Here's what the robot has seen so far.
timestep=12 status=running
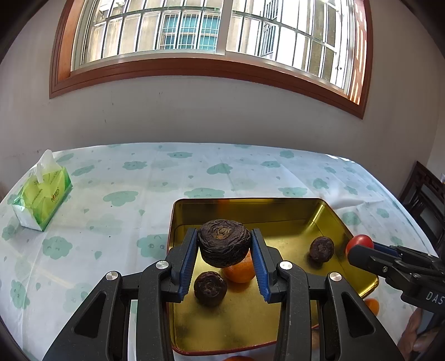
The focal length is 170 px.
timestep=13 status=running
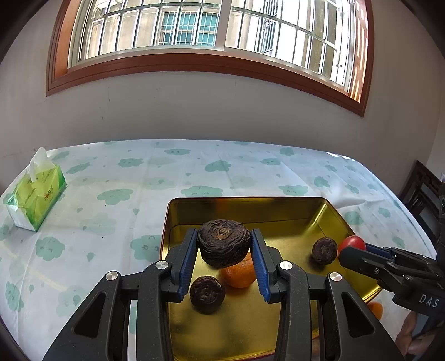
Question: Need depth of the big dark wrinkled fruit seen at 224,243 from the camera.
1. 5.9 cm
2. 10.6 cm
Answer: 2

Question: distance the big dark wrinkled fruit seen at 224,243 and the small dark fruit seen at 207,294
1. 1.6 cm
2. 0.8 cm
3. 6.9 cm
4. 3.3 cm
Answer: 3

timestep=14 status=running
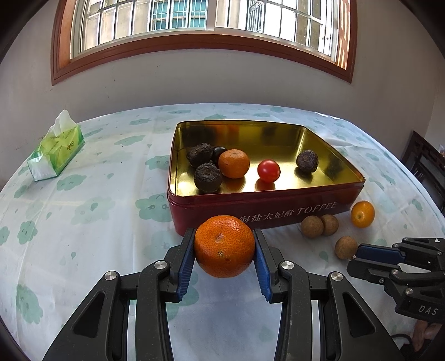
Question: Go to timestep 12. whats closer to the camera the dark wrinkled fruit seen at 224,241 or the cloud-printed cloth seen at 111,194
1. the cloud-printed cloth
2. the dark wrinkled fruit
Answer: 2

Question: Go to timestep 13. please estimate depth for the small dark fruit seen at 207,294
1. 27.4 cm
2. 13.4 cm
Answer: 2

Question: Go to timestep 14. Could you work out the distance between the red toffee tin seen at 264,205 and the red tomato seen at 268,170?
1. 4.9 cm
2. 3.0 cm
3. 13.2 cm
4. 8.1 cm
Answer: 4

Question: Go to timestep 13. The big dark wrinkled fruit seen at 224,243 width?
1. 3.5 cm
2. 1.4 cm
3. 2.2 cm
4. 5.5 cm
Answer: 1

